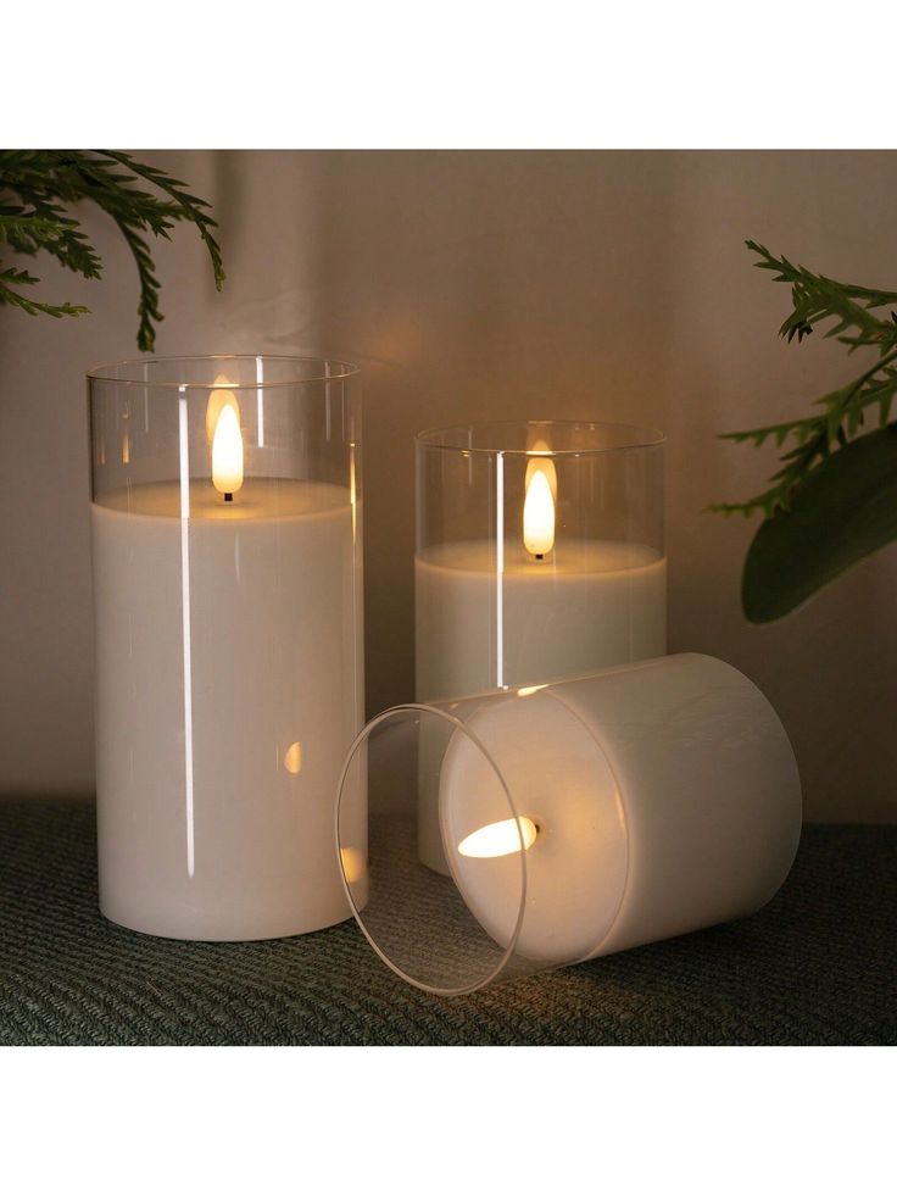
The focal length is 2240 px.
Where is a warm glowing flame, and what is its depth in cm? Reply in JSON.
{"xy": [539, 513], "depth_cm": 63.9}
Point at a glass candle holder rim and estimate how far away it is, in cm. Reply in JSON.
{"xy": [341, 862], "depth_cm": 60.3}
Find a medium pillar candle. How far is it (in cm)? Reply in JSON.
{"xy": [535, 561], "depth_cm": 64.0}
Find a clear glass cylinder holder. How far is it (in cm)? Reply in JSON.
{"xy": [224, 638], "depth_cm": 60.8}
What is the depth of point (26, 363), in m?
0.716
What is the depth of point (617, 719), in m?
0.584
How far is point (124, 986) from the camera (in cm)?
59.0
